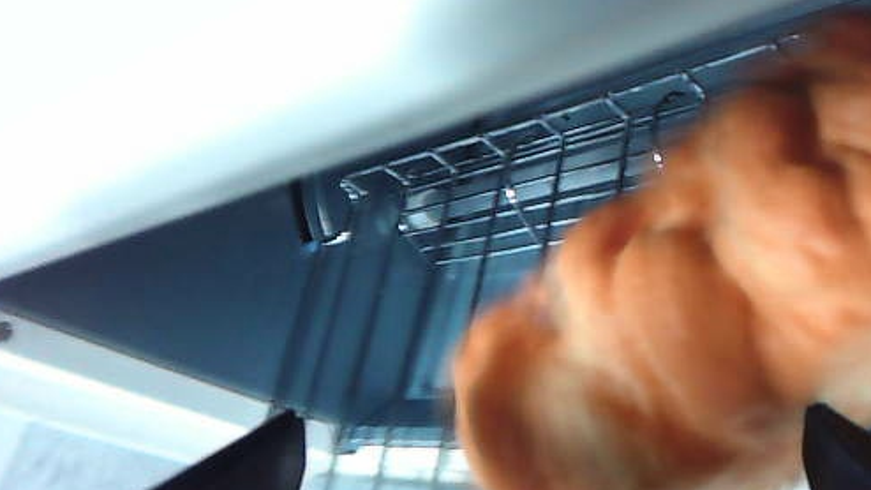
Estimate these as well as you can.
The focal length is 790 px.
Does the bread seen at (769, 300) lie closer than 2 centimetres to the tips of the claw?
No.
